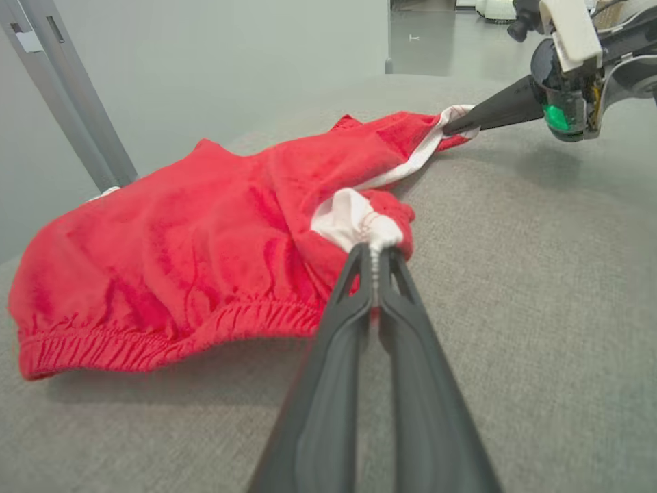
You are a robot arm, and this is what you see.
(1) What distance separates the grey metal post at (63,96) from the spot at (105,64)?
Solution: Taking depth into account, the grey metal post at (63,96) and the spot at (105,64) are 3.2 in apart.
(2) Need depth of the grey metal post at (63,96) from the camera.
Solution: By my estimate, the grey metal post at (63,96) is 19.8 in from the camera.
(3) For this image, determine the depth of the spot at (105,64).
Solution: The spot at (105,64) lies at roughly 20.9 in from the camera.
(4) How much distance separates the camera from the spot at (544,166)?
Solution: The z-distance from the camera to the spot at (544,166) is 11.6 in.
(5) From the viewpoint of this shot, is the spot at (550,407) under 8 in away?
Solution: yep
